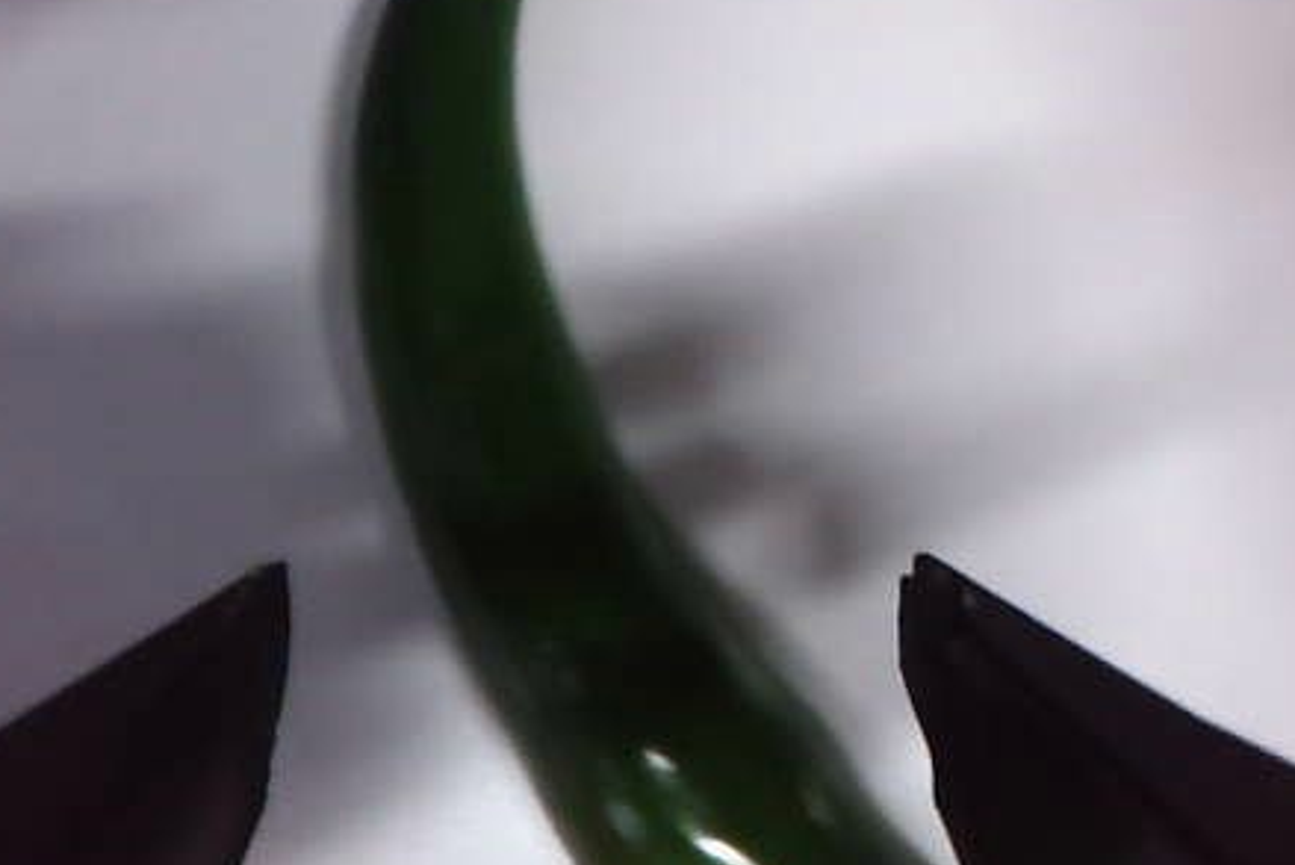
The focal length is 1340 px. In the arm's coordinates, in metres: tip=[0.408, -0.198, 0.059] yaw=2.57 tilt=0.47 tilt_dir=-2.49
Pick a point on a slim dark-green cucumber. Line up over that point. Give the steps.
Slim dark-green cucumber: pixel (550, 482)
Going straight down, the gripper lands at: (577, 593)
Offset right in the picture ~ -0.003 m
Offset up in the picture ~ 0.011 m
Picture right, in the arm's axes = (cos(yaw), sin(yaw)) = (cos(2.57), sin(2.57)) = (-0.841, 0.541)
Picture up, in the arm's axes = (-sin(yaw), cos(yaw)) = (-0.541, -0.841)
Move = offset right * picture right + offset up * picture up = -0.003 * (-0.841, 0.541) + 0.011 * (-0.541, -0.841) = (-0.003, -0.011) m
Goal = tip + move = (0.408, -0.198) + (-0.003, -0.011) = (0.405, -0.209) m
Length of the move = sqrt((-0.003)**2 + (-0.011)**2) = 0.011 m
Lined up to begin with (within 0.02 m)? 0.011 < 0.02, so yes
